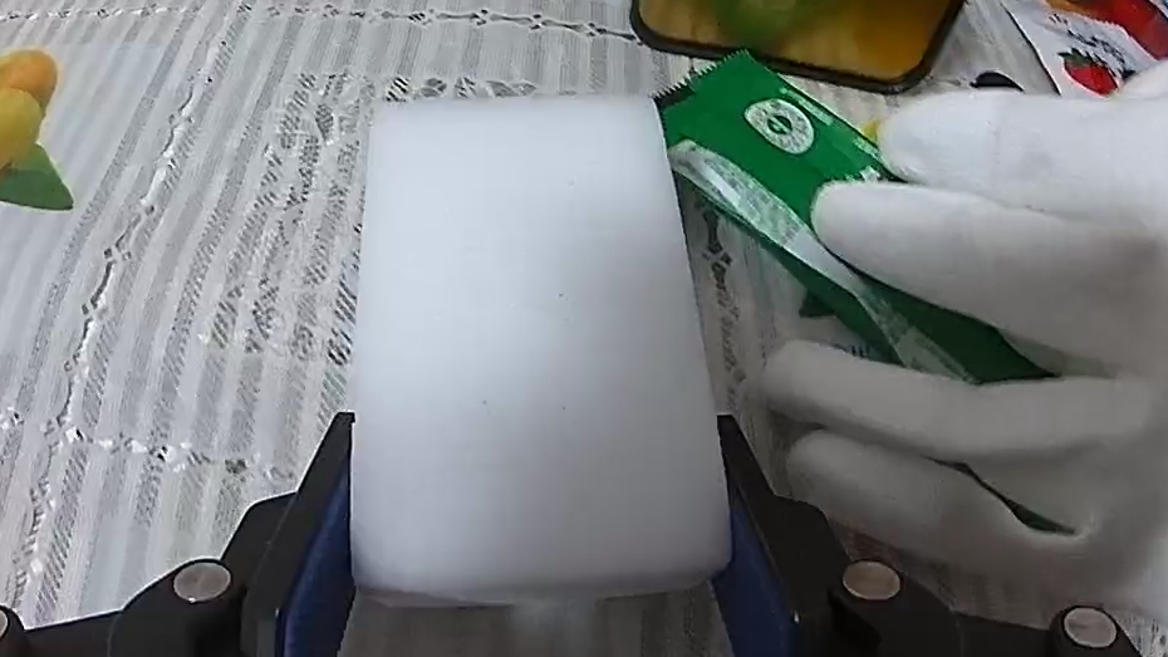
**Question:** If you stood behind the lens, would the white glove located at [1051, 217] be on your right compared to the green packet located at [751, 143]?
**Answer:** Yes

**Question:** Would the test x < width / 2 evaluate to true for the white glove?
**Answer:** No

**Question:** If this photo were flipped top to bottom, would the white sponge block located at [535, 450] appear to the left or right of the green packet located at [751, 143]?
**Answer:** Left

**Question:** If you crop this photo a little at a time from the top edge, which of the white sponge block located at [535, 450] or the green packet located at [751, 143] gets cut off first?
**Answer:** The green packet

**Question:** If both were identical tools, which would look larger to this wrist camera, the green packet located at [751, 143] or the white glove?
**Answer:** The white glove

